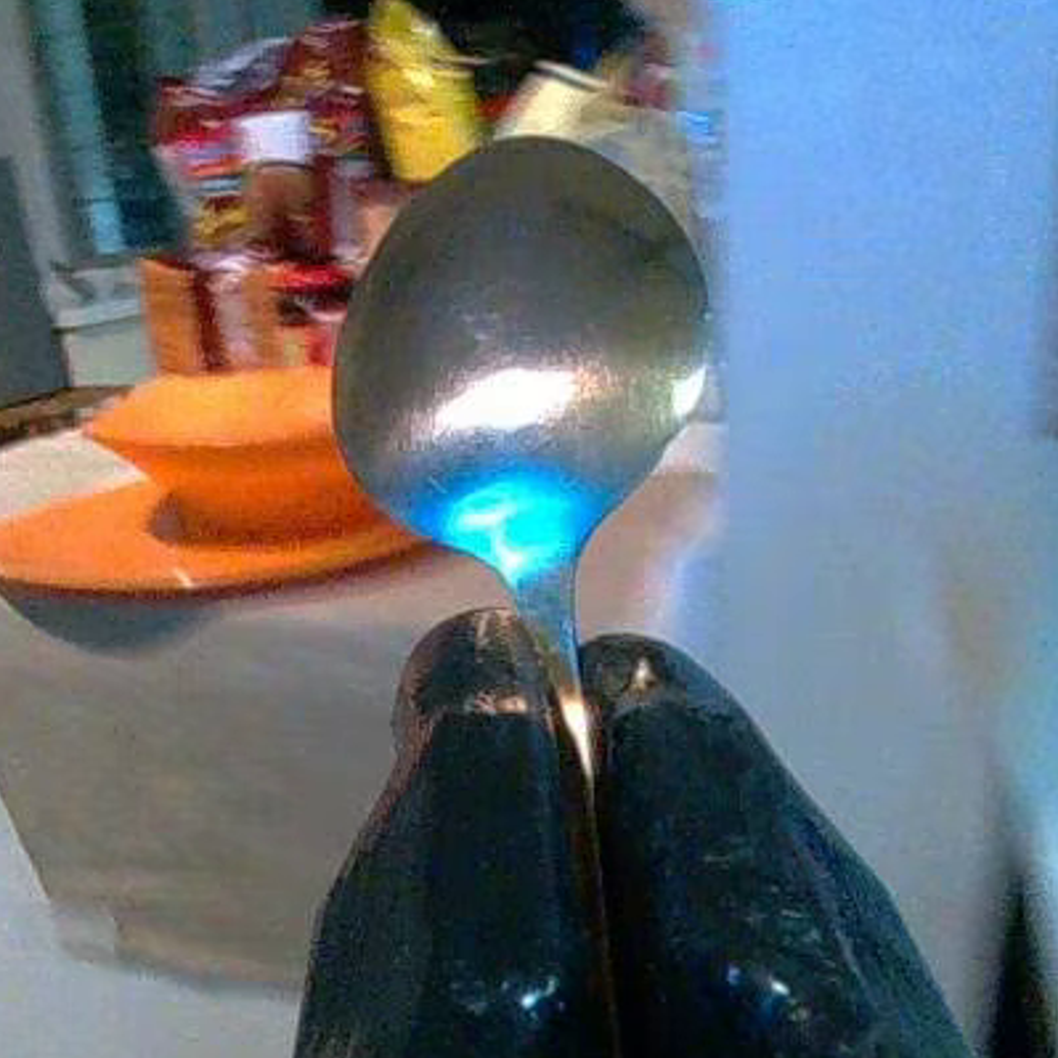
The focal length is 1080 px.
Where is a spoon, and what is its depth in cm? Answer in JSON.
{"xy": [523, 340], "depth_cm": 11.5}
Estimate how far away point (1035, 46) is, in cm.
23.3
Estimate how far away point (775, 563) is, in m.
0.292
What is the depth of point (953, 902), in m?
0.308
